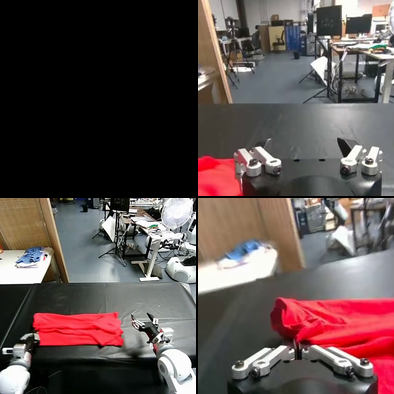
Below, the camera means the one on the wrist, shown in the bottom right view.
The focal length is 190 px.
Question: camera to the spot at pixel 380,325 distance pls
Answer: 26.5 cm

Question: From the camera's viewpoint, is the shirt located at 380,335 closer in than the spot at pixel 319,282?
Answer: Yes

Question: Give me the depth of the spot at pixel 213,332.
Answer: 38.2 cm

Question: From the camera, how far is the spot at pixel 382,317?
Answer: 29.3 cm

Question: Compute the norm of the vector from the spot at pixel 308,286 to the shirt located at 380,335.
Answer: 25.8 cm

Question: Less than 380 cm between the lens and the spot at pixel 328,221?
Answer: No

